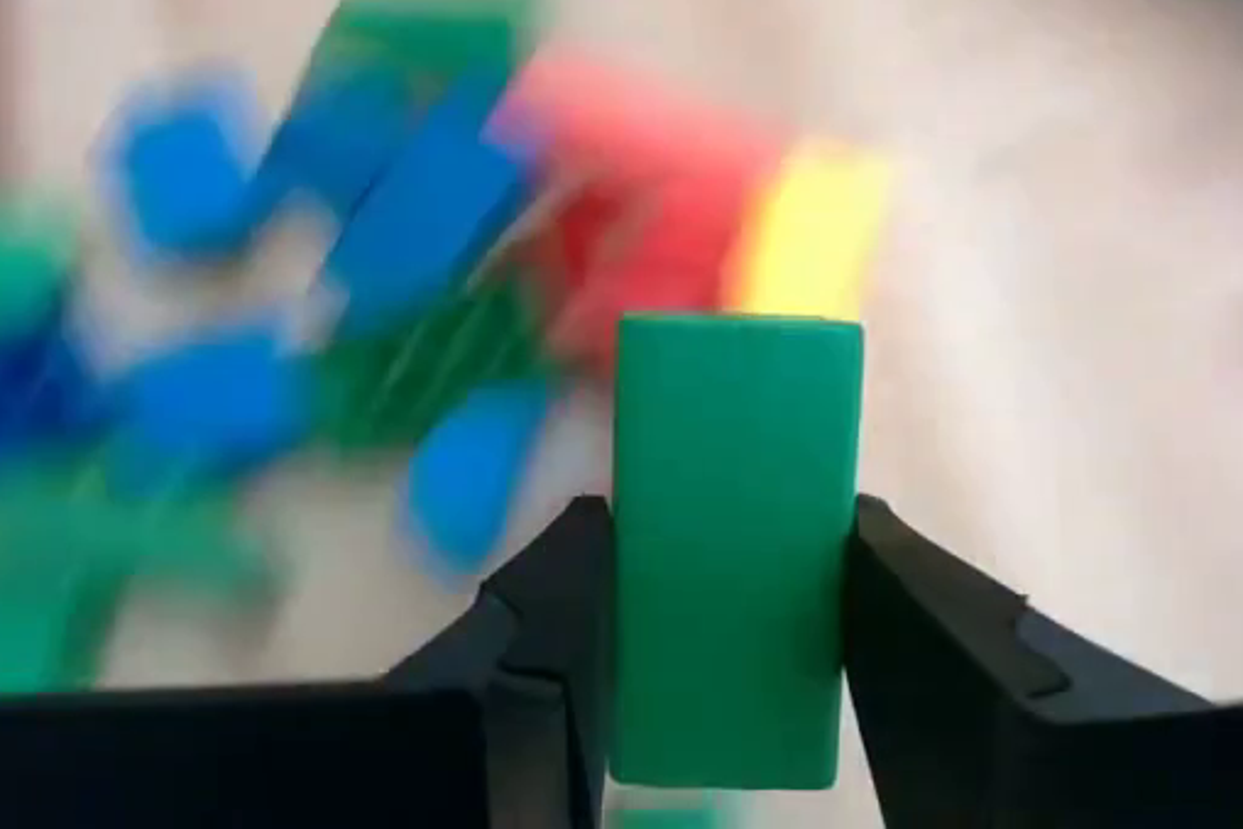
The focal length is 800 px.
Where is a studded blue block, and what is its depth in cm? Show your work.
Position in the image: (214, 399)
Edges: (121, 422), (301, 386)
Apparent span = sqrt((301 - 121)^2 + (422 - 386)^2) = 184 px
Real span: about 4.0 cm
Depth = focal length * real span / apparent span = 800 * 4.0 / 184 = 17.4 cm
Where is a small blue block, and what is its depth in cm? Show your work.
Position in the image: (471, 460)
Edges: (435, 556), (498, 384)
Apparent span = sqrt((498 - 435)^2 + (556 - 384)^2) = 183 px
Real span: about 4.1 cm
Depth = focal length * real span / apparent span = 800 * 4.1 / 183 = 17.9 cm
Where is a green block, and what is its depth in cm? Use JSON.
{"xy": [737, 385], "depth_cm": 9.1}
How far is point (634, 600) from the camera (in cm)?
7.9
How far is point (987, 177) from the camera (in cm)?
25.2
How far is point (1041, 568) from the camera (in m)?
0.22
